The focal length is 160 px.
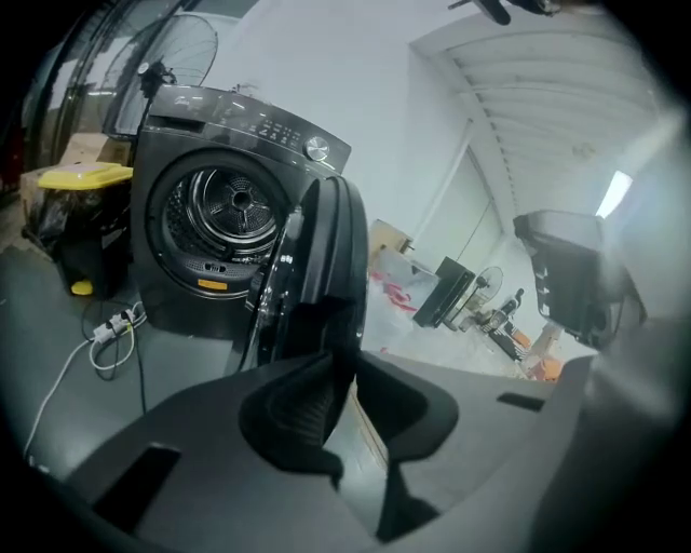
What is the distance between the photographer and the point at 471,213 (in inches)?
100.86

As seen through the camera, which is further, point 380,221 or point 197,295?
point 380,221

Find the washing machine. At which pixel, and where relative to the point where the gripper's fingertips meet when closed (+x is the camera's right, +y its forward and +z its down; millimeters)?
[217, 206], offset (-710, 601, -421)

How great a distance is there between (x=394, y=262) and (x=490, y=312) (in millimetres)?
4682

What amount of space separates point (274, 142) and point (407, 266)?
1313 mm

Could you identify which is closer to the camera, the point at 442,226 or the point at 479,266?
the point at 442,226

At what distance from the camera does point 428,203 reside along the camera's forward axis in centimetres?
173.1

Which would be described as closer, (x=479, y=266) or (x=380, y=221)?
(x=380, y=221)

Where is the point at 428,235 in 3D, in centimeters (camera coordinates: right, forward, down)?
(128.3, 236.0, -60.3)

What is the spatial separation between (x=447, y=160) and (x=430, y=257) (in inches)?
63.99

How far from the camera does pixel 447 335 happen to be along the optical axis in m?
2.532

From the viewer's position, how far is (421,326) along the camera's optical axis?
2.361 m

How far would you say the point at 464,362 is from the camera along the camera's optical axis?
1.980 m

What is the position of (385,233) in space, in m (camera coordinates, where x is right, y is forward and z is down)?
(0.417, 1.659, -0.428)

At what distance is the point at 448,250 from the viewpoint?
2834 mm

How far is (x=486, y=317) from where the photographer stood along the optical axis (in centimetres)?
391.5

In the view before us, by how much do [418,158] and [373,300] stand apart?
1517 millimetres

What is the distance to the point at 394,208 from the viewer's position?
1.581 m
